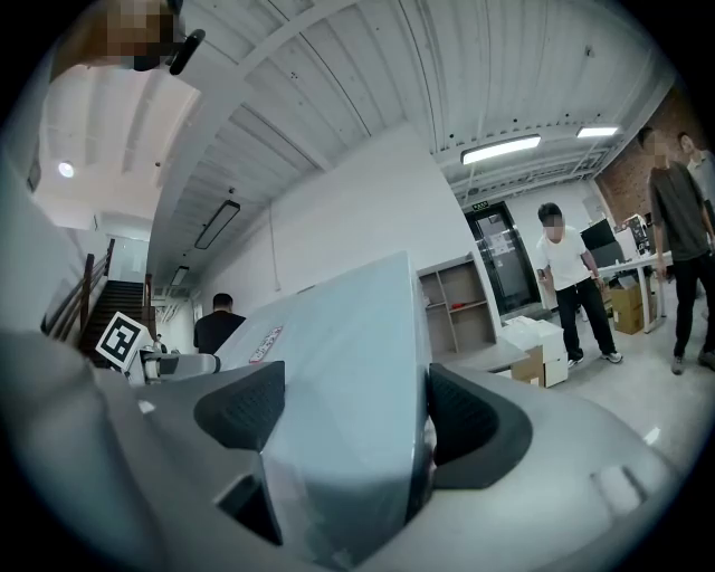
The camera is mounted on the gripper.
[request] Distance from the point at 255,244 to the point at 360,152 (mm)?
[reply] roughly 1802 millimetres
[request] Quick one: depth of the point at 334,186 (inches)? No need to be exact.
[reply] roughly 63 inches
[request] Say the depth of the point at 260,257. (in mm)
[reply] roughly 2052 millimetres
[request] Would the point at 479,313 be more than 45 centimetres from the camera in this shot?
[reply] yes
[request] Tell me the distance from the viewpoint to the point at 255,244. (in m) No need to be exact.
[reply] roughly 2.15 metres
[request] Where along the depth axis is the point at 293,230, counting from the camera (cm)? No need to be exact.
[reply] roughly 181 centimetres
